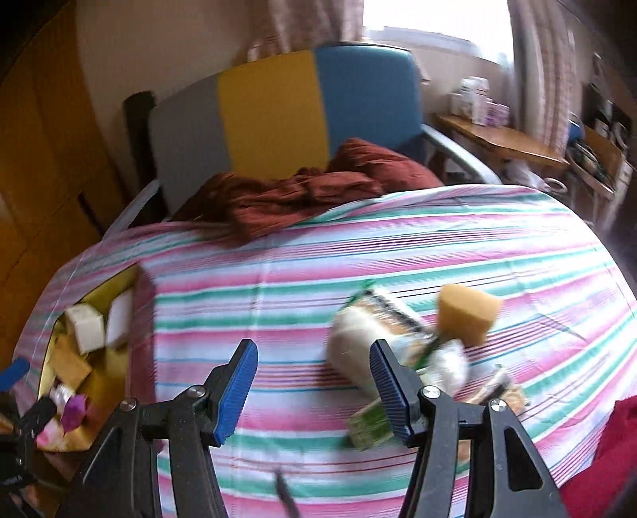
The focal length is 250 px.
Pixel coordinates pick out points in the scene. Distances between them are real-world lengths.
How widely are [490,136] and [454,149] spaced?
0.929 ft

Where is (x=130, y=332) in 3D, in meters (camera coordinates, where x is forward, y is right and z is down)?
(0.218, -0.208, 0.062)

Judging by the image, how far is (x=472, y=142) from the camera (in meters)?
0.682

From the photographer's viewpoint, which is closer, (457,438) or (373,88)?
(457,438)

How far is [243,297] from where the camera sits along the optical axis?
0.992 feet

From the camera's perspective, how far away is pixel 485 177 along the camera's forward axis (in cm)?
47.4

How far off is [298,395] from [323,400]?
24mm

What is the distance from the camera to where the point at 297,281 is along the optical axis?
1.014ft

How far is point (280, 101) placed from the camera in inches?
27.64

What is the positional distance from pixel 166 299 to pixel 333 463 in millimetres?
311

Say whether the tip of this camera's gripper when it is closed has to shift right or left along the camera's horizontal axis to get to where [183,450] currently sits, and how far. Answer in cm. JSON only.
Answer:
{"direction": "left", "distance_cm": 3.6}

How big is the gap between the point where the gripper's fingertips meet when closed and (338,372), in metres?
0.110

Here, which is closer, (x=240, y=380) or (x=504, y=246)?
(x=240, y=380)

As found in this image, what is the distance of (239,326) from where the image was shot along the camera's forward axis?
272mm

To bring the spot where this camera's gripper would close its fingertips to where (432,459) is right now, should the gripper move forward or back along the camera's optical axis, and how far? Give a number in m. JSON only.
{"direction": "back", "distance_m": 0.085}

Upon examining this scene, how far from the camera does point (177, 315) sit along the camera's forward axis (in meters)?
0.297

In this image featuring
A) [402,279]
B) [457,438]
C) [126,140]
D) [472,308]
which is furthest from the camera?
[126,140]

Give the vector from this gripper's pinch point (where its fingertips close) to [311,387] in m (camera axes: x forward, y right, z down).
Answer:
(0.085, -0.002, 0.066)

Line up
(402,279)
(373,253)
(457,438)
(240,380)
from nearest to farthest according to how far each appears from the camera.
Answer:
(457,438)
(240,380)
(402,279)
(373,253)

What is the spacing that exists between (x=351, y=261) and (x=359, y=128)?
68.3cm

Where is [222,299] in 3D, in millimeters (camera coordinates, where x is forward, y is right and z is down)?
(304, -118, 28)

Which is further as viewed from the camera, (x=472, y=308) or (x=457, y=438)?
(x=472, y=308)

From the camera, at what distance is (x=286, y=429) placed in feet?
0.616

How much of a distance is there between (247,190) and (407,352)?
1.102ft

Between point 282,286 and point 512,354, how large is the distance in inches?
11.46

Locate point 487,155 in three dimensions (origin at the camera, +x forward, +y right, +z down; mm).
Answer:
(630, 626, -441)

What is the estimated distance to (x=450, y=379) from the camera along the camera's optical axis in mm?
169
